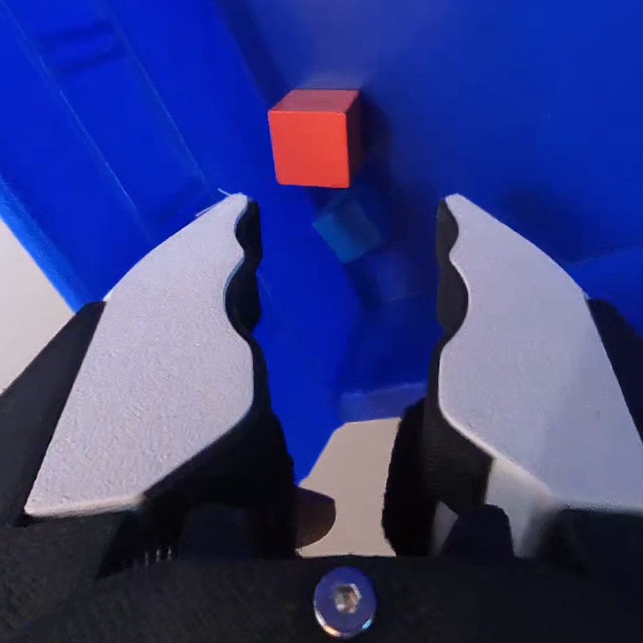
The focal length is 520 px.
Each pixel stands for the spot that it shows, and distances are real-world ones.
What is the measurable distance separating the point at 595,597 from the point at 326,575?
0.084 feet

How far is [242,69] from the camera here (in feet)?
0.568

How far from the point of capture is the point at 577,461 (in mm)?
67

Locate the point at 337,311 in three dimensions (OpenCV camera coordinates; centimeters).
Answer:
(0.8, -0.6, 21.2)

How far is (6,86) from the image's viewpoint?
10.5 centimetres

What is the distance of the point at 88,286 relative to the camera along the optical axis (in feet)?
0.390

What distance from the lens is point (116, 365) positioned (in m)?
0.084

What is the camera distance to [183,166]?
145mm

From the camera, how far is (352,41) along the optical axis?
16.0 cm

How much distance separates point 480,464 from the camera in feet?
0.230

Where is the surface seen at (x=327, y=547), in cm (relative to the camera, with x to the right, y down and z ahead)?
(0.6, 14.4, 37.7)

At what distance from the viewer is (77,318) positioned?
0.091m

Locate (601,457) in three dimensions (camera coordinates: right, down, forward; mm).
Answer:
(36, 16, 68)
